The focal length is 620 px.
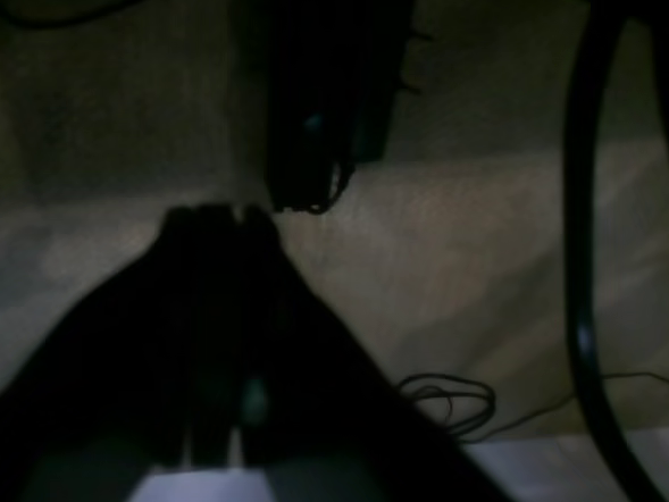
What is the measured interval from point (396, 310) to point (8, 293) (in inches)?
25.48

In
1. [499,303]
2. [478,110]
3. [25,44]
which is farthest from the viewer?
[499,303]

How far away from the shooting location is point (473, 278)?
110.7cm

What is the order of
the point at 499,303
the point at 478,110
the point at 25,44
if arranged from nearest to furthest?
1. the point at 25,44
2. the point at 478,110
3. the point at 499,303

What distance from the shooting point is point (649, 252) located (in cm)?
117.5

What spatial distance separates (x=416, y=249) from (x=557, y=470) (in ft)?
2.840

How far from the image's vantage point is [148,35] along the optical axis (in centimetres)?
65.8

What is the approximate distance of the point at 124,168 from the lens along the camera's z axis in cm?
76.2

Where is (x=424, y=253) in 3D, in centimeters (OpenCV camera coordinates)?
(13.5, 0.6, 103.5)

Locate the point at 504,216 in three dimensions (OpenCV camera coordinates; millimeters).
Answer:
(250, -51, 1023)

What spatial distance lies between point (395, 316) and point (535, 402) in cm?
48.9

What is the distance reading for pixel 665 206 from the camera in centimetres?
110.3

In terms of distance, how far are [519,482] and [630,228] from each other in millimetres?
728

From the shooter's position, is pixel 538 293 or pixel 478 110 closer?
pixel 478 110

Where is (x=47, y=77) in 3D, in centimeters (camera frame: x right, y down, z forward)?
(-32.2, -19.7, 65.7)

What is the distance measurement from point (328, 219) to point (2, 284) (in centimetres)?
49.4

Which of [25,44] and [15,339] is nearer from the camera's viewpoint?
[25,44]

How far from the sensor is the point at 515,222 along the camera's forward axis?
103.6 cm

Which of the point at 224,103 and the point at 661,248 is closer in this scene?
the point at 224,103

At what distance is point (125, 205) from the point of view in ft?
2.624

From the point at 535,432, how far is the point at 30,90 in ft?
4.382

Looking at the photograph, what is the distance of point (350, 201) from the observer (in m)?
0.920

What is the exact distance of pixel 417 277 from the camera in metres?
1.069
